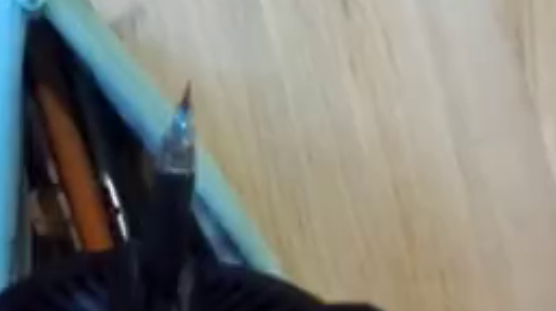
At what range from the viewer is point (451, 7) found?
389mm

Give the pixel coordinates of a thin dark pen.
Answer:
(165, 221)

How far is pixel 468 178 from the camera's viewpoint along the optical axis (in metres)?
0.364

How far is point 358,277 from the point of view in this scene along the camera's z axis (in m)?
0.330

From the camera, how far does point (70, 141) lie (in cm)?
24.3

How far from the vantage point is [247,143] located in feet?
1.084

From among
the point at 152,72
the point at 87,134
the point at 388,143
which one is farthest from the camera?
the point at 388,143

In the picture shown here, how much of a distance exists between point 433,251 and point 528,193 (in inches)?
2.26

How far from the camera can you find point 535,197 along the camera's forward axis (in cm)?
37.4

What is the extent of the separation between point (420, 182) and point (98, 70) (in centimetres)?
17.7

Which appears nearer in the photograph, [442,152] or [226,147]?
[226,147]

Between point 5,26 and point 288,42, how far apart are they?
0.160 meters

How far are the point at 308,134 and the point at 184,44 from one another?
0.065 metres

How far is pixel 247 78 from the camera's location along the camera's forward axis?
33.9cm

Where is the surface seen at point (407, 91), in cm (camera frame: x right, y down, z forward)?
(5.6, -2.8, 36.7)

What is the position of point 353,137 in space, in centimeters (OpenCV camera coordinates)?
(3.1, -0.8, 34.9)

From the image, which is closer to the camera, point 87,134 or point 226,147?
point 87,134

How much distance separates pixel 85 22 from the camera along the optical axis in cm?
22.2
